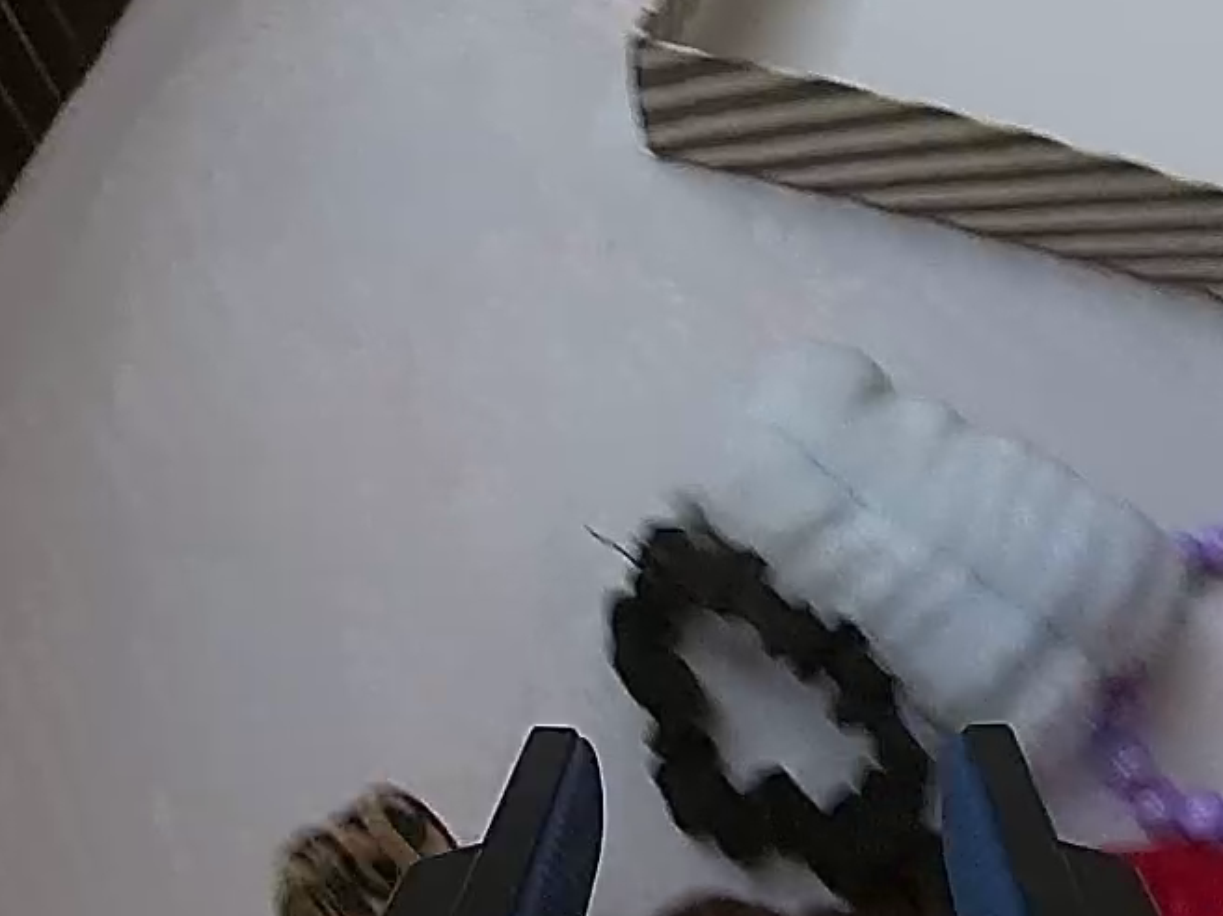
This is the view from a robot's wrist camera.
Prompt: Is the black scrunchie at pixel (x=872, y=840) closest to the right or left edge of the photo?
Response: right

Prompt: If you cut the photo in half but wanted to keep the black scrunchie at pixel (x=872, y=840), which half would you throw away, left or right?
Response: left

